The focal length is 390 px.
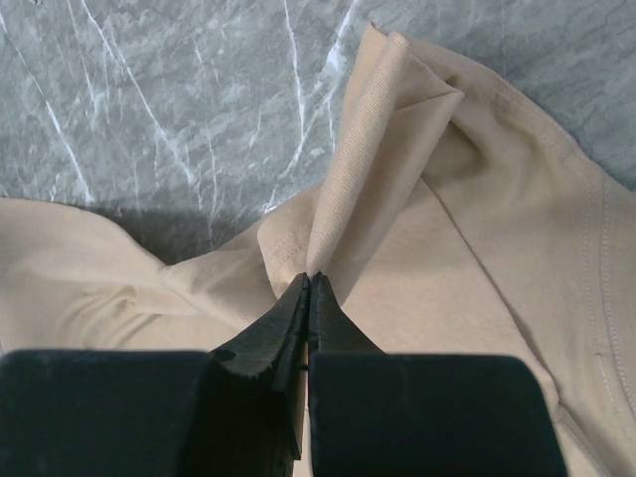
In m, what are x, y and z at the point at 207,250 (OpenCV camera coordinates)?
(-0.093, 0.011, 0.305)

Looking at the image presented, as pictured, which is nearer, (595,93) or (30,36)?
(595,93)

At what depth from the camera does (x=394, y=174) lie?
176mm

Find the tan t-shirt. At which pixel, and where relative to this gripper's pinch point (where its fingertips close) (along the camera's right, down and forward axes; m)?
[478, 268], offset (0.091, 0.000, 0.070)

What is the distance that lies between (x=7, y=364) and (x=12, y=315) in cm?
51.3

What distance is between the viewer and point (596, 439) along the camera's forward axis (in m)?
0.210

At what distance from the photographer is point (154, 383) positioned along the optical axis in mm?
32

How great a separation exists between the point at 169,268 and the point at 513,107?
247 millimetres

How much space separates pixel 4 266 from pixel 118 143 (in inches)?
8.48

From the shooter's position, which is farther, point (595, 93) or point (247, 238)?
point (247, 238)

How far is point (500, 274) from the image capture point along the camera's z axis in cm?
21.5

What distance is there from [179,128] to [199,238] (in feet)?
0.279

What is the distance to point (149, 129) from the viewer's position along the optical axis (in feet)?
1.008

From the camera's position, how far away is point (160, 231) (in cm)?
32.4

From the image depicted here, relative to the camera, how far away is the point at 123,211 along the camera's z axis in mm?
338

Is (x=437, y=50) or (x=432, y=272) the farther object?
(x=432, y=272)

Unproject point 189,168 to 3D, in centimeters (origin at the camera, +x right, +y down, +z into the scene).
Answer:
(-10.4, -5.2, 29.7)

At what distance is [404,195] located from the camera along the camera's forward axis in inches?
7.09
